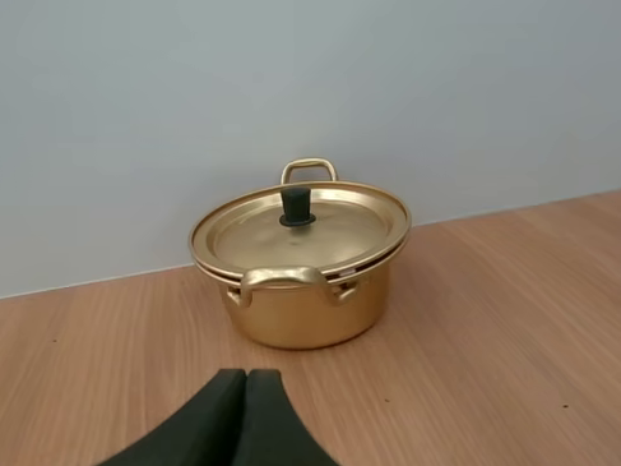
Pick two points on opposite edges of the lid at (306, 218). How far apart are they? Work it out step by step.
True size ≈ 16.7 cm
Endpoints: (201, 220), (408, 217)
Size in pixels = √((408 - 201)² + (220 - 217)²) = 207 px
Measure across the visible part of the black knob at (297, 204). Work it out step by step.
True size ≈ 2.8 cm
Endpoints: (297, 187), (297, 225)
Size in pixels = 225 - 187 = 38 px
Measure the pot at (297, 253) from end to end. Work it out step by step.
True size ≈ 16.1 cm
Endpoints: (227, 309), (399, 202)
Size in pixels = √((399 - 227)² + (309 - 202)²) = 203 px
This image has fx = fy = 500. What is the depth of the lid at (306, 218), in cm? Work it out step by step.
Depth = focal length × true size / size in pixels = 500 × 16.7 / 207 = 40.3 cm
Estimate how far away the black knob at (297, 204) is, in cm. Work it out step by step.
Depth = focal length × true size / size in pixels = 500 × 2.8 / 38 = 36.8 cm
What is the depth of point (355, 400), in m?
0.317
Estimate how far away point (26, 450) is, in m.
0.307
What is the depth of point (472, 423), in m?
0.290
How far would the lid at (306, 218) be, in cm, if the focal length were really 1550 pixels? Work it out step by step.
Depth = focal length × true size / size in pixels = 1550 × 16.7 / 207 = 125.0 cm
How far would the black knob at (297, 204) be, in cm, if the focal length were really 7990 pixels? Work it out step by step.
Depth = focal length × true size / size in pixels = 7990 × 2.8 / 38 = 588.7 cm
